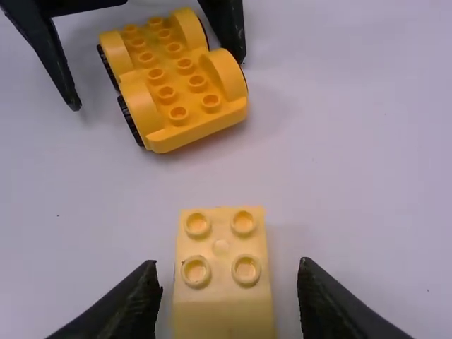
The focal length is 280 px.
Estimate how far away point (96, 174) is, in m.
0.139
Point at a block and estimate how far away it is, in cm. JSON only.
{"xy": [222, 296], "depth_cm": 8.5}
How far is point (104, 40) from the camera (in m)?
0.146
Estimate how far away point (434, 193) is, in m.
0.124
